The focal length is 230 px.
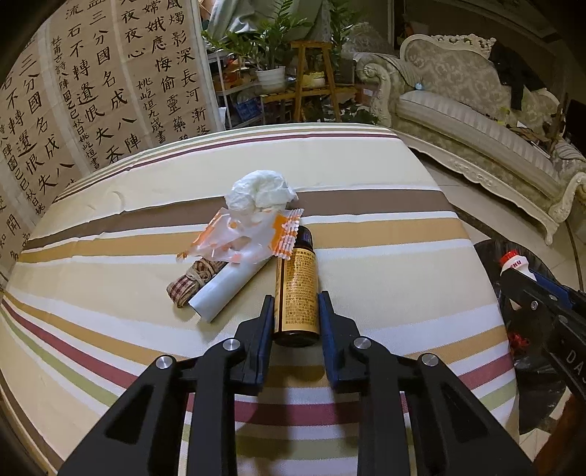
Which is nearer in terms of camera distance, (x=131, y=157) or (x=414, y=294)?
(x=414, y=294)

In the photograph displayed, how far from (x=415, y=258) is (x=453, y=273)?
0.102ft

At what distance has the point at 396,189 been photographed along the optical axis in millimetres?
185

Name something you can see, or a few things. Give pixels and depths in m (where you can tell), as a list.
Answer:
- striped tablecloth (385,278): 0.131 m
- amber bottle (296,289): 0.110 m
- white tube (227,289): 0.122 m
- crumpled white tissue (260,190): 0.145 m
- orange-and-clear wrapper (249,238)

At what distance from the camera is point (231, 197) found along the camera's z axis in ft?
0.479

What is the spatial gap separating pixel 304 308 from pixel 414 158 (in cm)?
22.3

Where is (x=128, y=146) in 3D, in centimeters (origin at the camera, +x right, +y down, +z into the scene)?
(-64.5, -38.3, 62.5)

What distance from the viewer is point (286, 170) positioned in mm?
213

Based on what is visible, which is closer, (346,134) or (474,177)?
(346,134)

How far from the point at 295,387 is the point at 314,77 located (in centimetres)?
122.0

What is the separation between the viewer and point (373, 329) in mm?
112

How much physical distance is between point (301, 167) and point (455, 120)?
52.02 inches

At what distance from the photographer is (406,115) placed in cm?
111.7

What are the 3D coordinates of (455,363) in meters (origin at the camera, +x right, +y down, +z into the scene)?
(0.090, 0.066, 0.090)

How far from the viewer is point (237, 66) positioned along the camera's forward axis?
3.530ft

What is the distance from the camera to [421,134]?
3.774 ft

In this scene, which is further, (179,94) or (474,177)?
(474,177)

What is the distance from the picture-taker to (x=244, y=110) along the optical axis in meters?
1.146
